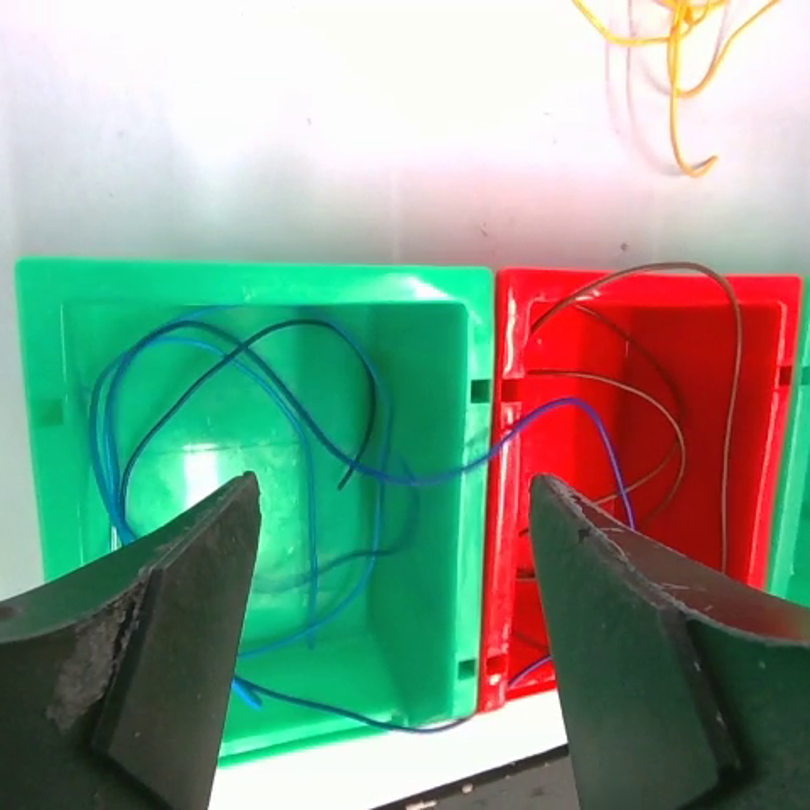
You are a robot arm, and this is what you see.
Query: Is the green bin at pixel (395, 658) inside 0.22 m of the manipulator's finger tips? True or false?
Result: true
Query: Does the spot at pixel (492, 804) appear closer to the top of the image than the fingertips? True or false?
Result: false
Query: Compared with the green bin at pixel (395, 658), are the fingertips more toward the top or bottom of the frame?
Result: top
